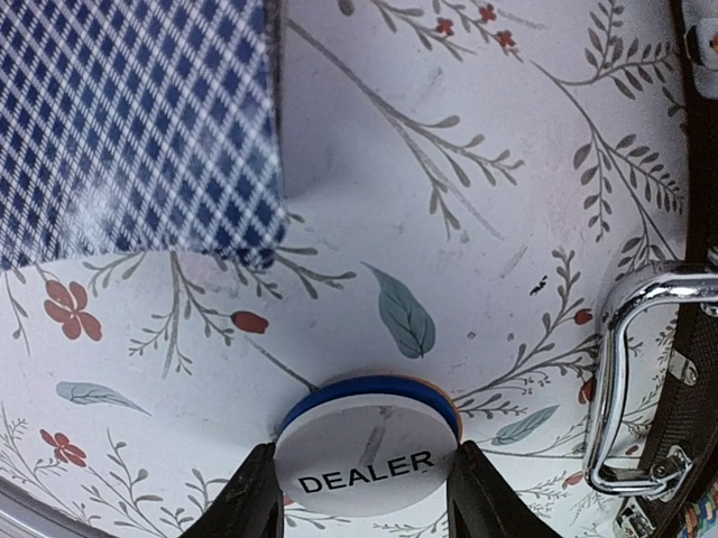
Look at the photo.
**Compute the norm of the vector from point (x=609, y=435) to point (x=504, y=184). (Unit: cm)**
9.3 cm

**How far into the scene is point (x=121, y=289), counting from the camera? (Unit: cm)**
7.6 cm

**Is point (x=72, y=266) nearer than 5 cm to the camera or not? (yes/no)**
no

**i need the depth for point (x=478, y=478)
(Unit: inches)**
2.7 in

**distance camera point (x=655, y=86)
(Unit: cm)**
7.0 cm

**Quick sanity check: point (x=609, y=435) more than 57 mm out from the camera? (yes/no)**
yes

